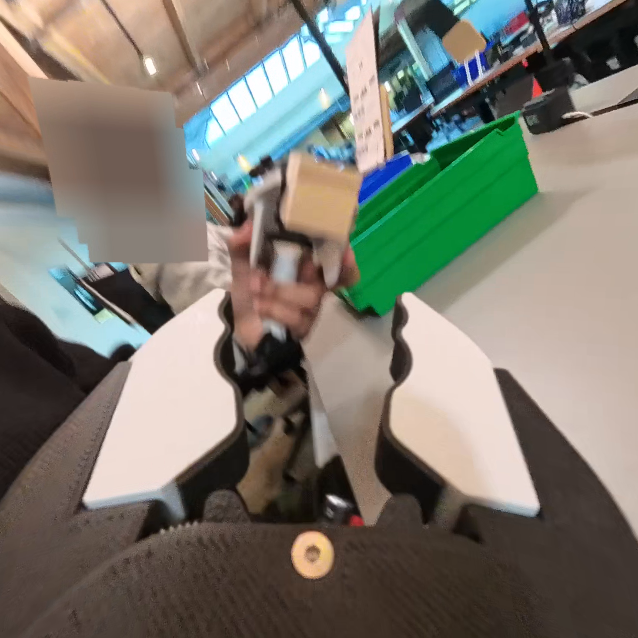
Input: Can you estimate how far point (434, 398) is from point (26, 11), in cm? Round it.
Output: Estimated: 439 centimeters.
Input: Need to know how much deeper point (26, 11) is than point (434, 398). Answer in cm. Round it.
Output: Just about 269 centimeters.
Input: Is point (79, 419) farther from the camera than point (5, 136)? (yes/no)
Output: no
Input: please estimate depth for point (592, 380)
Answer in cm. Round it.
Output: Approximately 21 centimeters.
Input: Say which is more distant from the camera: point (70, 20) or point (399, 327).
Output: My answer is point (70, 20).
